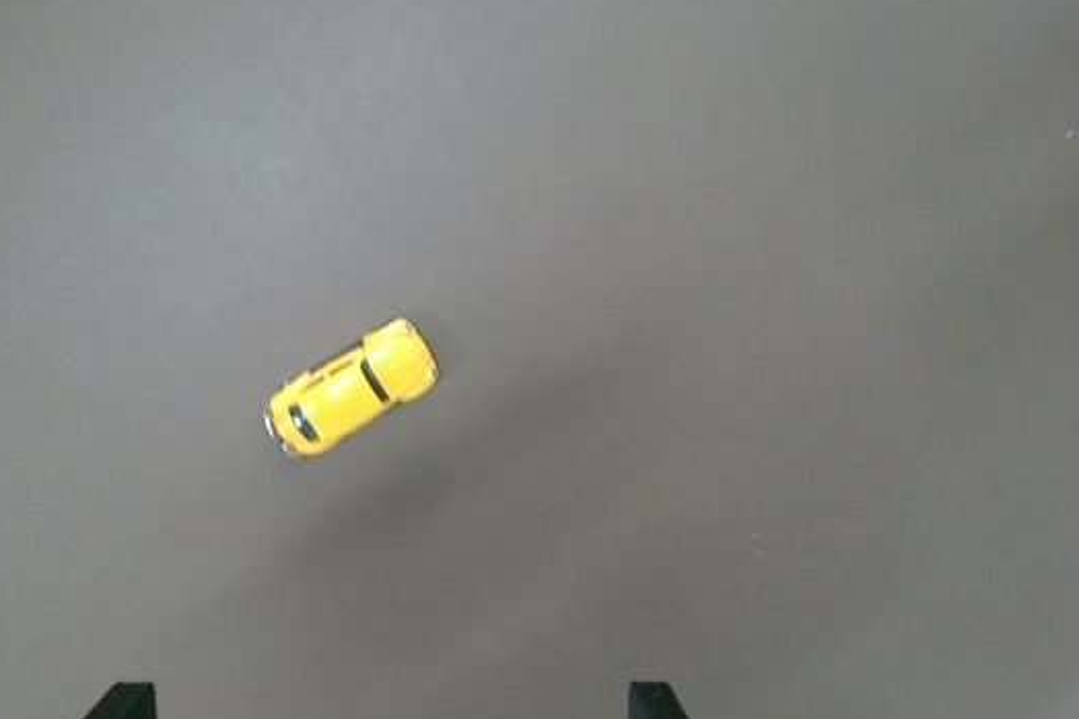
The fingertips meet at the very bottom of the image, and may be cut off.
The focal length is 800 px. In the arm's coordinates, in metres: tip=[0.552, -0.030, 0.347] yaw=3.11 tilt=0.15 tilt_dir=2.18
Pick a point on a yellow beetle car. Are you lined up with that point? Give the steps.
Yellow beetle car: pixel (340, 396)
Where the gripper would land: (379, 385)
Offset right in the image ≈ -0.023 m
Offset up in the image ≈ -0.005 m
Image right, in the arm's axes = (cos(yaw), sin(yaw)) = (cos(3.11), sin(3.11)) = (-1.000, 0.032)
Image up, in the arm's axes = (-sin(yaw), cos(yaw)) = (-0.032, -1.000)
Move = offset right * image right + offset up * image up = -0.023 * (-1.000, 0.032) + (-0.005) * (-0.032, -1.000) = (0.023, 0.004) m
New position = tip + move = (0.552, -0.030) + (0.023, 0.004) = (0.575, -0.026) m
Distance to move = sqrt(0.023^2 + 0.004^2) = 0.023 m
Lined up (within 0.02 m)? 0.023 >= 0.02, so no
